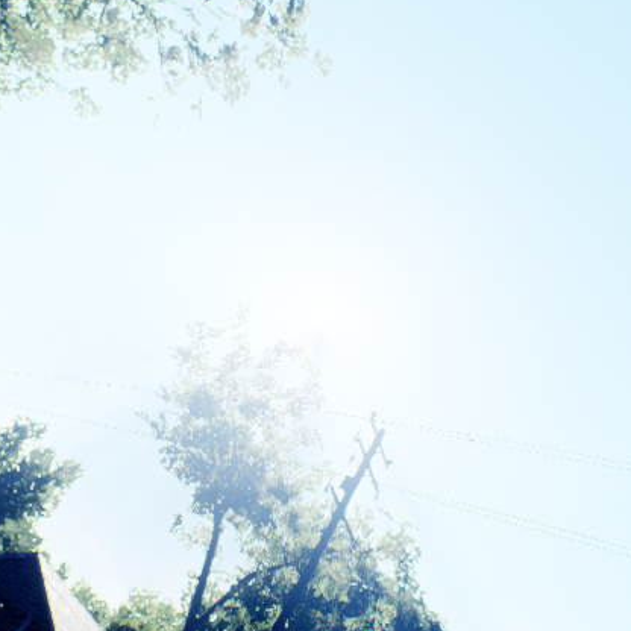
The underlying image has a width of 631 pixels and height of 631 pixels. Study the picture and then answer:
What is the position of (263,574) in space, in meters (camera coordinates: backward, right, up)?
(-21.11, -2.40, -10.96)

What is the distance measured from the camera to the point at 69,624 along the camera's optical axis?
919 inches

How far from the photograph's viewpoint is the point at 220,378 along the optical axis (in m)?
24.0

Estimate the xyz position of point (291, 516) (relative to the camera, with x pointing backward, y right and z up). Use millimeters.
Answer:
(-24057, -1330, -9695)

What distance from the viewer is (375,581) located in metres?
46.3

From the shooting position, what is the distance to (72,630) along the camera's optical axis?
23.2 m

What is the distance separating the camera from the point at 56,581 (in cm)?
2554

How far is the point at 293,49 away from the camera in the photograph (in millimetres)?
14836

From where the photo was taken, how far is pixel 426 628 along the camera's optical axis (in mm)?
44959

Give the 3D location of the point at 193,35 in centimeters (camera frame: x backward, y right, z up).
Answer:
(-1488, -399, 897)

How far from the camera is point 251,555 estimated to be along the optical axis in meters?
27.1

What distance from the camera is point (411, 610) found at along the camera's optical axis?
45287 mm
